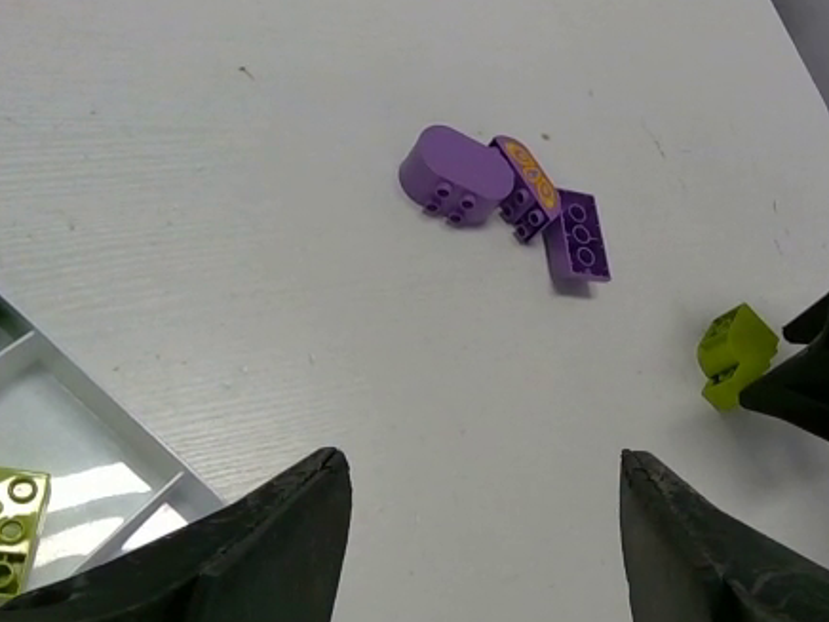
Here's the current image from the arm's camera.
The gap between the jaw tips and the white ridged plastic tray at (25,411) is about 25.3 cm.
The approach-axis offset between the TCP and the green lego at (736,350) is 25.5 cm.
The off-center distance of the green lego at (736,350) from the gripper centerline is 15.7 cm to the right.
